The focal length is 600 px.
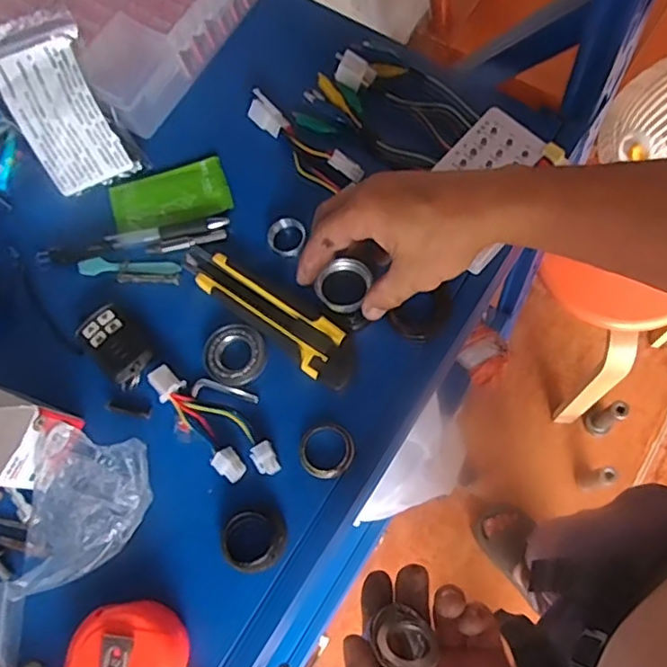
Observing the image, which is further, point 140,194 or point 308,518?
point 140,194

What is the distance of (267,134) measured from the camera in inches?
19.51

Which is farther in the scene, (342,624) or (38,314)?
(342,624)

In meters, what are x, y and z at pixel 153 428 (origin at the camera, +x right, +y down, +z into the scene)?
(-0.124, 0.068, 0.440)

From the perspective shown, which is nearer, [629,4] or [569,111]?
[629,4]

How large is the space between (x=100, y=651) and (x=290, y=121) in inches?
15.61

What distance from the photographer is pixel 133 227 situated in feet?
1.628

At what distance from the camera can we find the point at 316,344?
431 mm

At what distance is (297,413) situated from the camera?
0.435 meters

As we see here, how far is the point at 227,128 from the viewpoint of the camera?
50.4 cm

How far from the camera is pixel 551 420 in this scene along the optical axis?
1.192 metres

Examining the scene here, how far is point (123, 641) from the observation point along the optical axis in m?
0.369

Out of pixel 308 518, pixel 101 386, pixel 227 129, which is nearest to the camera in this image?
pixel 308 518

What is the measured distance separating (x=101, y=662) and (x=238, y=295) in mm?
251

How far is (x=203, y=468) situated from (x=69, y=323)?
15.1 cm

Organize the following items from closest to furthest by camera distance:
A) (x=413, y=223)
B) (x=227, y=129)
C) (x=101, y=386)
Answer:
(x=413, y=223), (x=101, y=386), (x=227, y=129)

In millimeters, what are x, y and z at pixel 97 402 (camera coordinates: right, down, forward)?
(-164, 50, 451)

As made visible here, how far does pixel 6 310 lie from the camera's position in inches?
19.07

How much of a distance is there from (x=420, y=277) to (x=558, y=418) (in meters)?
0.934

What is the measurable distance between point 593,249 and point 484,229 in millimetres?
65

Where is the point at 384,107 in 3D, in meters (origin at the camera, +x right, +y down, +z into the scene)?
(0.043, -0.177, 0.489)

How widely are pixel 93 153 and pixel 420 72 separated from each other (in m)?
0.259

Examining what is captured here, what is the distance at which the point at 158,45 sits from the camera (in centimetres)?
49.2
